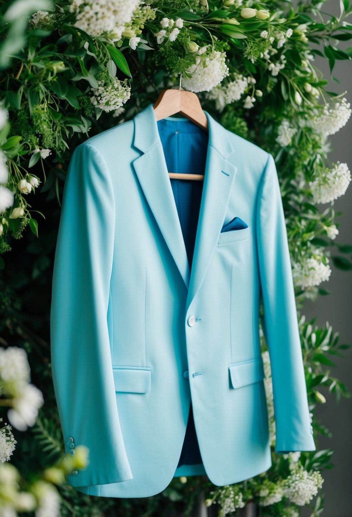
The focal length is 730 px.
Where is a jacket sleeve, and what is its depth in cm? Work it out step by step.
Pixel: (86, 321)
Edge pixels: (81, 146), (91, 484)
Size in pixels = √((91 - 81)² + (484 - 146)²) = 338 px
Real size ≈ 59.7 cm
Depth = focal length × real size / size in pixels = 730 × 59.7 / 338 = 128.9 cm
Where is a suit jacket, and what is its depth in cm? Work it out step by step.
Pixel: (174, 308)
Edge pixels: (165, 119), (177, 475)
Size in pixels = √((177 - 165)² + (475 - 119)²) = 356 px
Real size ≈ 66.2 cm
Depth = focal length × real size / size in pixels = 730 × 66.2 / 356 = 135.7 cm
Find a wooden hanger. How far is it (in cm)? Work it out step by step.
Pixel: (184, 108)
Edge pixels: (175, 89), (195, 179)
Size in pixels = √((195 - 175)² + (179 - 89)²) = 92 px
Real size ≈ 18.0 cm
Depth = focal length × real size / size in pixels = 730 × 18.0 / 92 = 142.8 cm
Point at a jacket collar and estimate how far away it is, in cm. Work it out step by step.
Pixel: (167, 201)
Edge pixels: (151, 103), (187, 309)
Size in pixels = √((187 - 151)² + (309 - 103)²) = 209 px
Real size ≈ 39.1 cm
Depth = focal length × real size / size in pixels = 730 × 39.1 / 209 = 136.6 cm
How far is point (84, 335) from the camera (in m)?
1.27
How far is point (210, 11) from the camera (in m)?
1.42
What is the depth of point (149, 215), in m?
1.36
